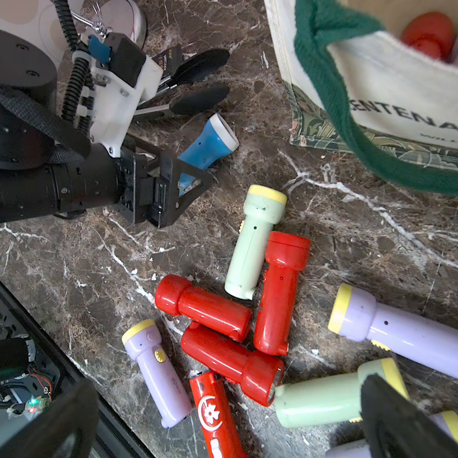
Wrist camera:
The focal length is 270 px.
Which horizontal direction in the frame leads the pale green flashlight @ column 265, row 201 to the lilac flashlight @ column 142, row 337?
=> left
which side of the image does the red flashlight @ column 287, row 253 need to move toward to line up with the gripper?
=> left
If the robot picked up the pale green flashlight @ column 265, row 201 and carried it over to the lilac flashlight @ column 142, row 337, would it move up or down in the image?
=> down
